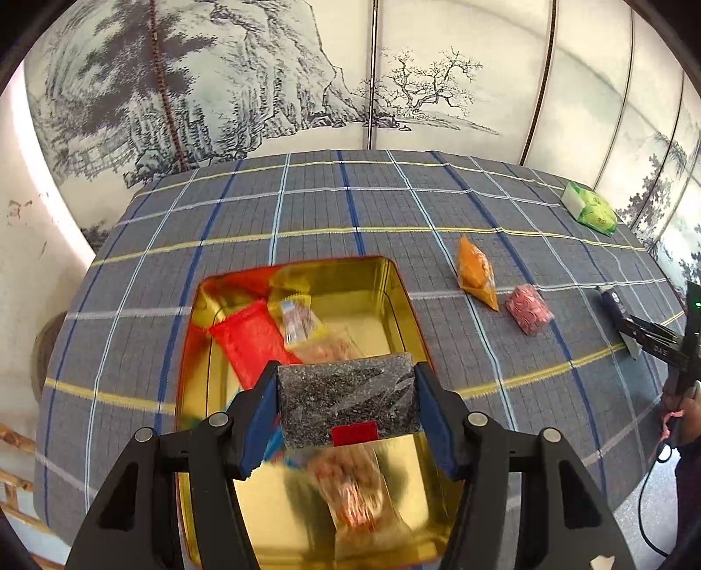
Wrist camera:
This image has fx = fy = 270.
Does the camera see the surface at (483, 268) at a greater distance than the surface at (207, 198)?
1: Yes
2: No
2
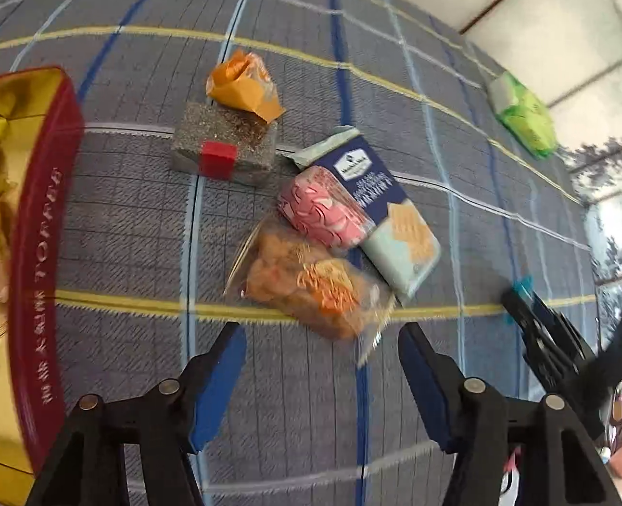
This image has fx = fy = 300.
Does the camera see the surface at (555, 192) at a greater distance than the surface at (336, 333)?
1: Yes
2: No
1
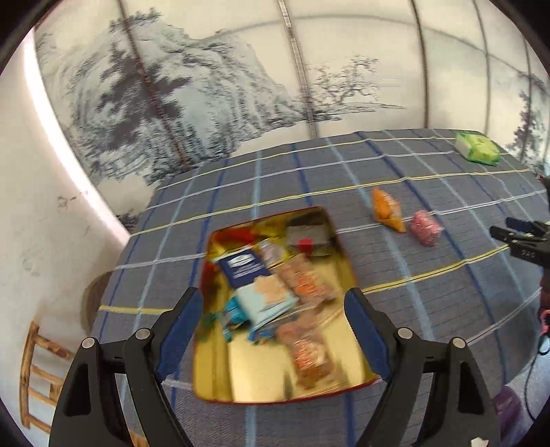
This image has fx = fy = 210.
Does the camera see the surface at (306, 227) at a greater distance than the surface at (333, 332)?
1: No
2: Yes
2
